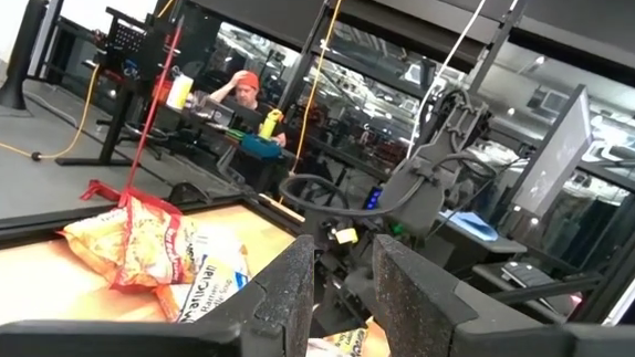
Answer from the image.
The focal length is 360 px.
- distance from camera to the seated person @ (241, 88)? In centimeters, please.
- It's about 255.6 cm away.
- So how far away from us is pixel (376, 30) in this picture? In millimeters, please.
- It's about 3257 mm away.
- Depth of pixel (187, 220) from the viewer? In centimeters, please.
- 49.4 cm.
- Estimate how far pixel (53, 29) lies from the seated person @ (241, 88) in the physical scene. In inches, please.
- They're about 97.9 in apart.
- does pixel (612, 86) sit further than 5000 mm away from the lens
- No.
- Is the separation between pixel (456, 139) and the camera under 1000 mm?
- Yes.
